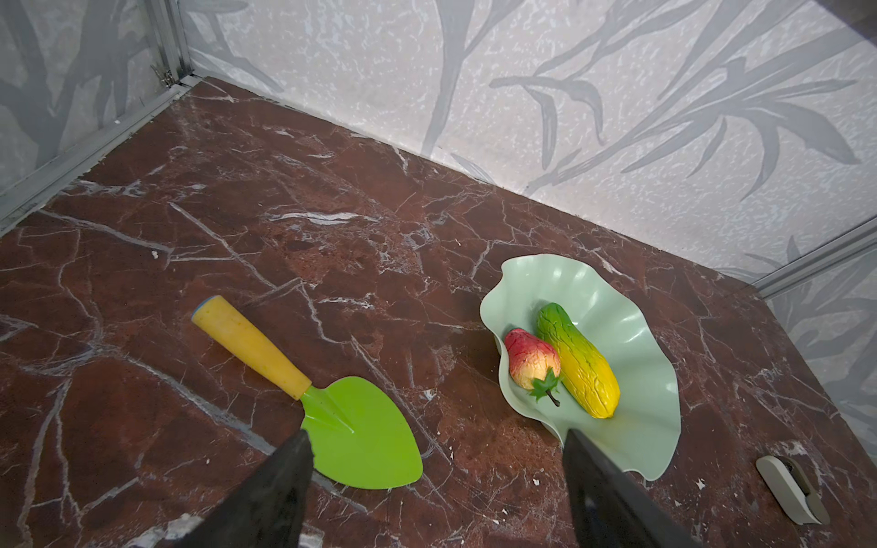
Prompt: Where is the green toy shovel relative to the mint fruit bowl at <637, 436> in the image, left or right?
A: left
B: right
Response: A: left

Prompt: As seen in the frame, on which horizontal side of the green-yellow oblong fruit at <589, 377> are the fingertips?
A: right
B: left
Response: B: left

